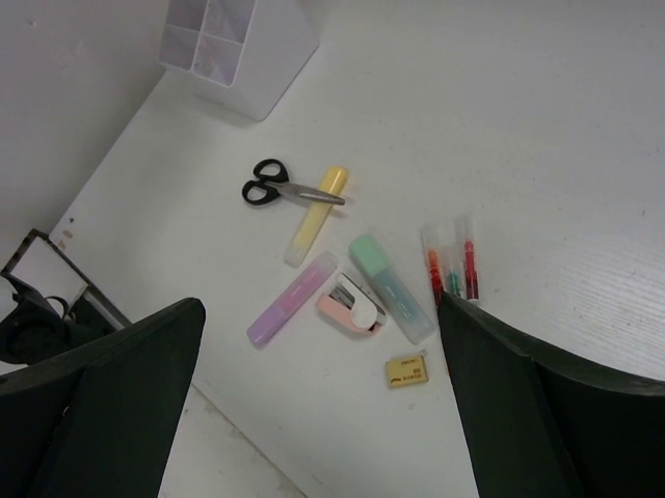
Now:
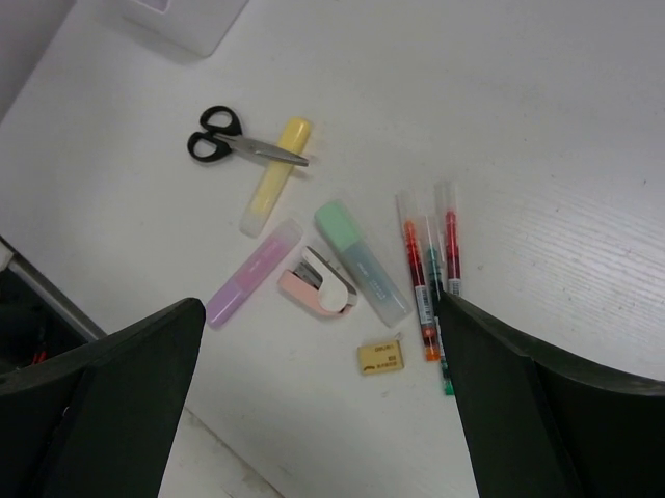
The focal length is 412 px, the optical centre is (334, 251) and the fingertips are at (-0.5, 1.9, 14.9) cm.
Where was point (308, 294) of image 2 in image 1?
[341, 313]
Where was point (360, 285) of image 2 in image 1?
[388, 307]
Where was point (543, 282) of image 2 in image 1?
[555, 302]
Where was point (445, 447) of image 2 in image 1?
[466, 457]
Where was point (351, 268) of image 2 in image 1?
[380, 291]
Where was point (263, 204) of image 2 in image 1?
[304, 239]
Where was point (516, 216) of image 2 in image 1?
[528, 244]
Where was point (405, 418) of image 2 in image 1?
[429, 428]
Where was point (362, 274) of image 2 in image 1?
[390, 296]
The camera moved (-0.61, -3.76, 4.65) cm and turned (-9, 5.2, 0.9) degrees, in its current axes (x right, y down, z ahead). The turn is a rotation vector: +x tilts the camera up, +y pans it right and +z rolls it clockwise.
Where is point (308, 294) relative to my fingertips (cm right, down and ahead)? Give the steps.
Match in image 1: (341, 313)
Lens distortion: small
Corrected for the turn = (341, 313) rotated by (9, -5.2, -0.9) degrees = (304, 248)
Parallax in y = 248 - 294 = -46 px
Pixels from centre = 248 - 251 = -3 px
Depth = (focal length · move down - pixels from centre · move ahead) / parallax = (412 · (-3.76) - (-3) · 4.65) / (-46) = (-1549.12 - (-13.95)) / (-46) = -1535.17 / (-46) = 33.4 cm
Right of the camera = (x - centre x) · depth / focal length = (308 - 334) · 33.4 / 412 = -2.1 cm
Down from the camera = (y - centre y) · depth / focal length = (294 - 251) · 33.4 / 412 = 3.5 cm
From the fingertips = (right, down, depth) - fingertips = (-2.1, 3.5, 33.4) - (-0.5, 1.9, 14.9) = (-1.6, 1.6, 18.5) cm
Would closing now pinch that exact spot? no
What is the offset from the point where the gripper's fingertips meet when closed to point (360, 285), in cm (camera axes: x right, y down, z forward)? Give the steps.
Match in image 1: (388, 307)
Lens distortion: small
Corrected for the turn = (388, 307) rotated by (9, -5.2, -0.9) degrees = (350, 241)
Parallax in y = 241 - 285 = -44 px
Pixels from centre = 241 - 251 = -10 px
Depth = (focal length · move down - pixels from centre · move ahead) / parallax = (412 · (-3.76) - (-10) · 4.65) / (-44) = (-1549.12 - (-46.5)) / (-44) = -1502.62 / (-44) = 34.2 cm
Right of the camera = (x - centre x) · depth / focal length = (360 - 334) · 34.2 / 412 = 2.2 cm
Down from the camera = (y - centre y) · depth / focal length = (285 - 251) · 34.2 / 412 = 2.8 cm
From the fingertips = (right, down, depth) - fingertips = (2.2, 2.8, 34.2) - (-0.5, 1.9, 14.9) = (2.7, 0.9, 19.3) cm
Would closing now pinch that exact spot? no
